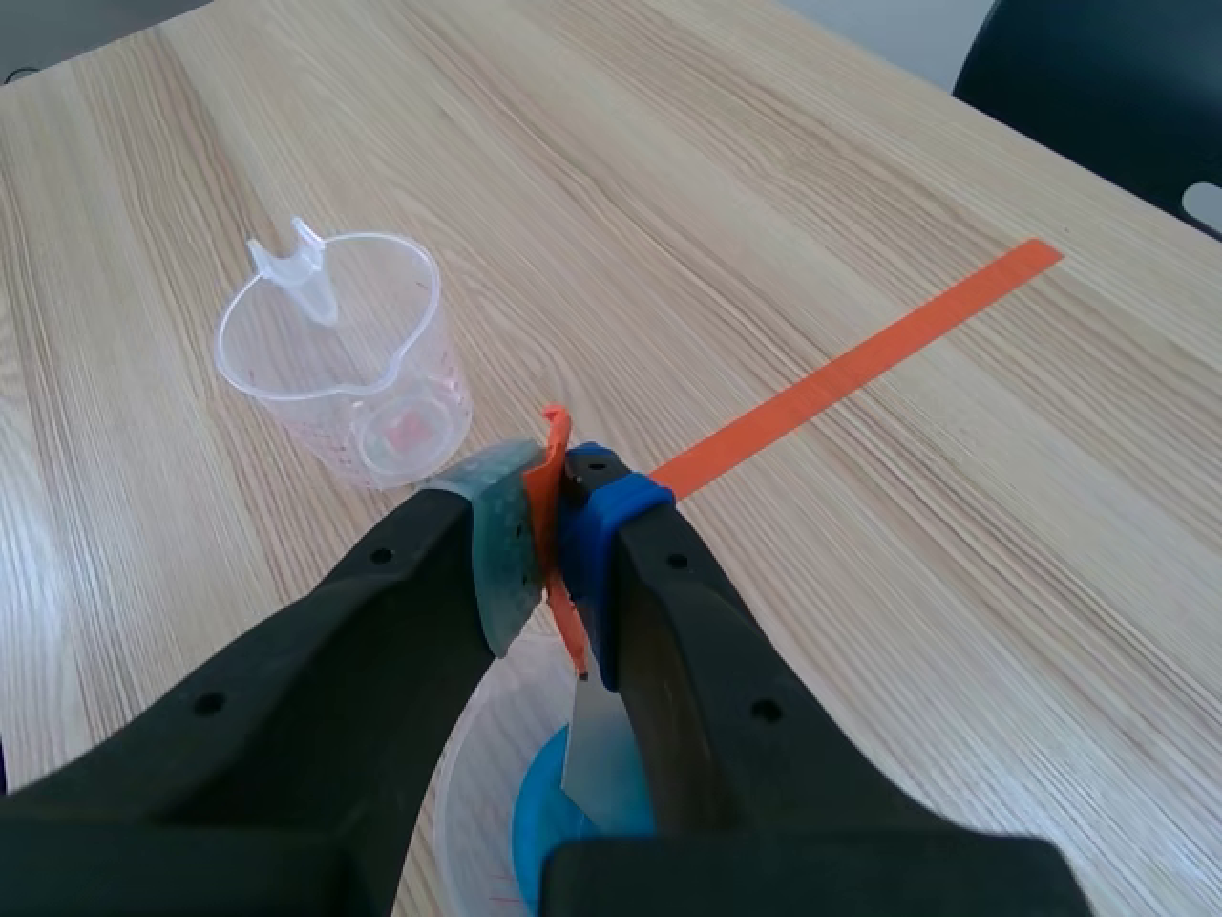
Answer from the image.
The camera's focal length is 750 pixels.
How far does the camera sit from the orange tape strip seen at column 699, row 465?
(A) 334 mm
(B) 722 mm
A
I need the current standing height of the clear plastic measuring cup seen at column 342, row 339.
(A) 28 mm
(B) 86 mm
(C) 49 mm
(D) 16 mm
B
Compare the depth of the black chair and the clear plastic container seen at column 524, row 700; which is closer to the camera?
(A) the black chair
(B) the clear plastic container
B
